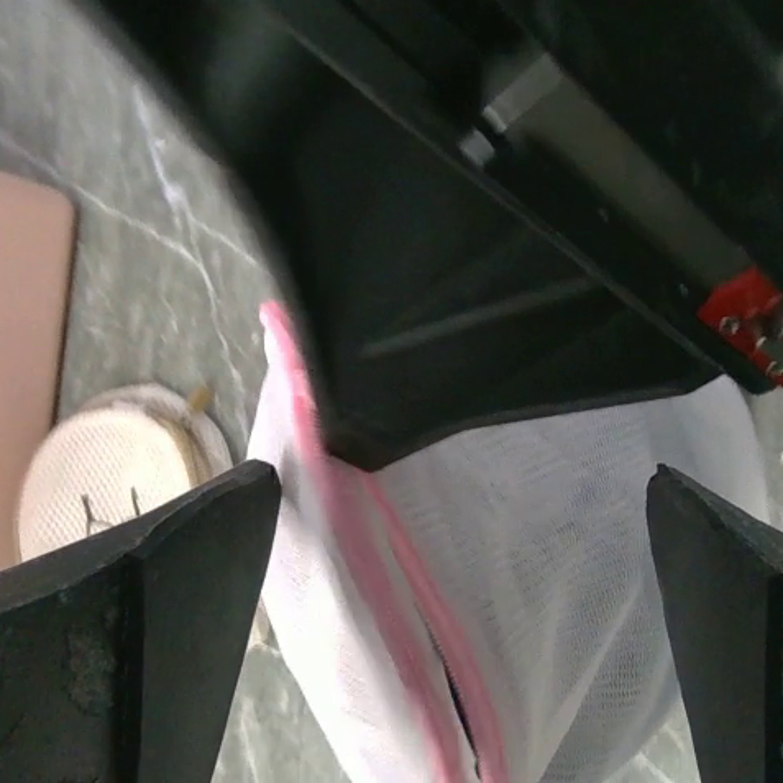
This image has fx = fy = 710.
[request] how far is the bag at [463, 593] off the gripper centerline, left or right, in centimetres?
[reply] 0.1 right
[request] What's the distance from my viewpoint to the bag at [463, 593], in centimetres? Number only.
[reply] 14.5
